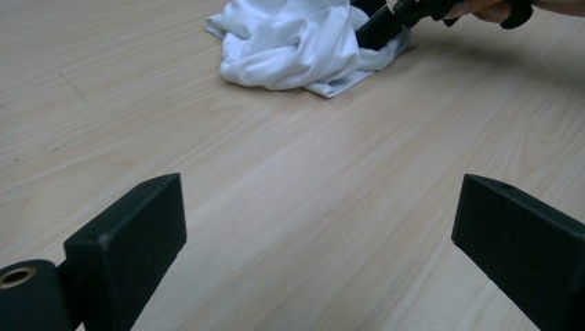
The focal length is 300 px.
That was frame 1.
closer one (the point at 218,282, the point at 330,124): The point at 218,282
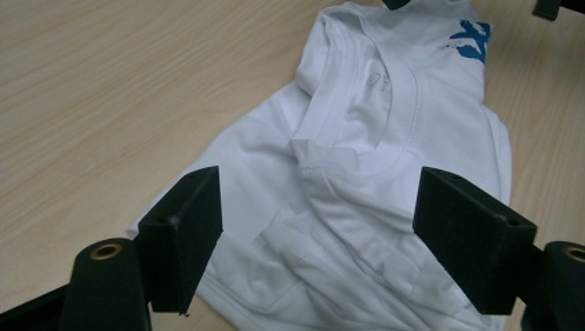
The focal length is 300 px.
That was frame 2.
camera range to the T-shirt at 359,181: 0.154 m
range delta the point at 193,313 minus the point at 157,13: -0.121 m
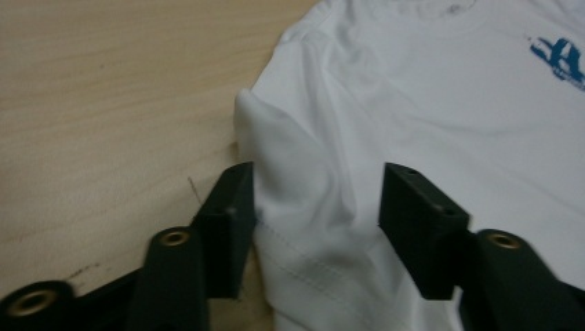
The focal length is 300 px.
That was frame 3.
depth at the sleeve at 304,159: 0.101 m
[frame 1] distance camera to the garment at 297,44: 0.221 m
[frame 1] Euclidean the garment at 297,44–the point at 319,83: 0.032 m
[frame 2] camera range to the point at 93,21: 0.238 m
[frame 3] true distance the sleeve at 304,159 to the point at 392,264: 0.045 m
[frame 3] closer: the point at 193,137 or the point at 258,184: The point at 258,184
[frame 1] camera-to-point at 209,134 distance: 0.198 m
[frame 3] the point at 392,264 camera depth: 0.097 m
